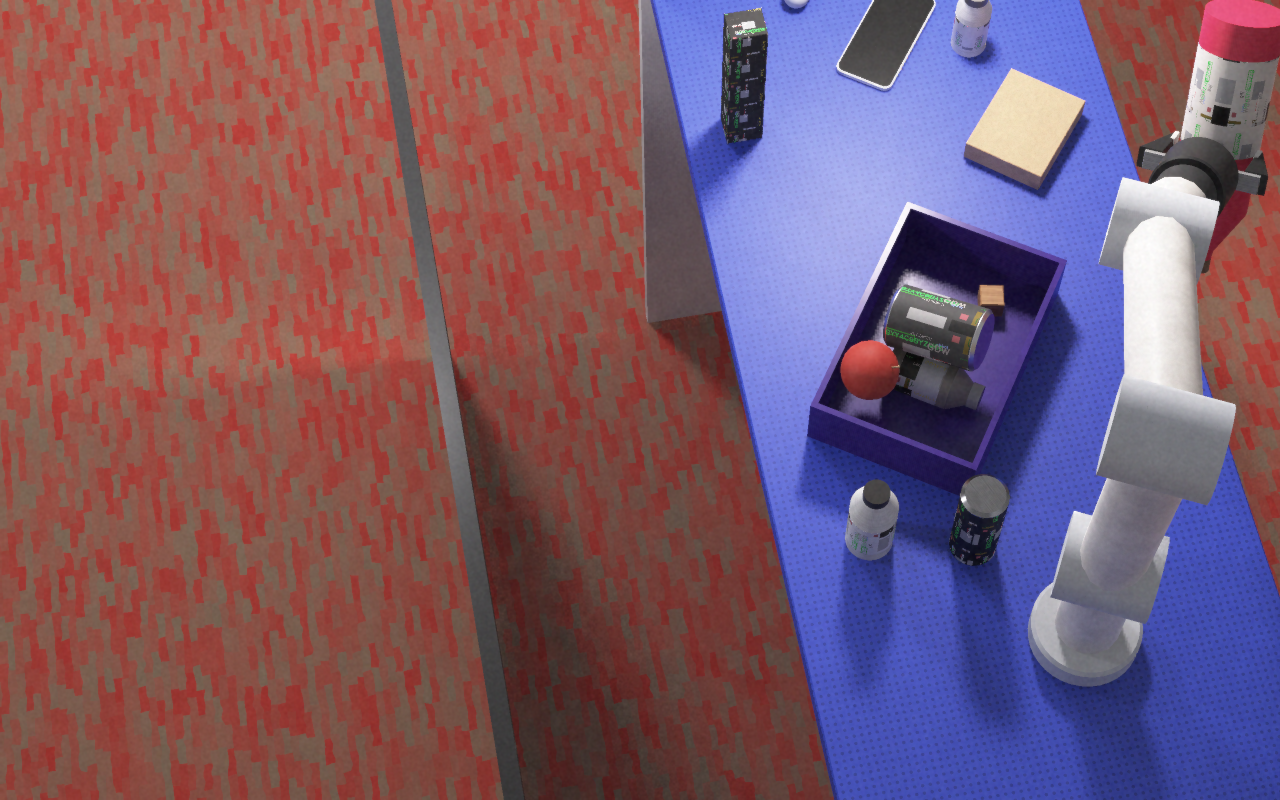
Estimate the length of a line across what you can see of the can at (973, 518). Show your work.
Real span ~ 5.2 cm
Endpoints: (956, 514), (1002, 525)
Span in the image = sqrt((1002 - 956)**2 + (525 - 514)**2) = 47 px
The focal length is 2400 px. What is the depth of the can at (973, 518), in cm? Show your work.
Depth = focal length * real span / span in the image = 2400 * 5.2 / 47 = 265.5 cm
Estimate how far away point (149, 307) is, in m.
3.902
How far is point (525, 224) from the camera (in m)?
3.968
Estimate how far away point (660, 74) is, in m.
3.284
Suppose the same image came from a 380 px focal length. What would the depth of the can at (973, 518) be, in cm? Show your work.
Depth = focal length * real span / span in the image = 380 * 5.2 / 47 = 42.0 cm
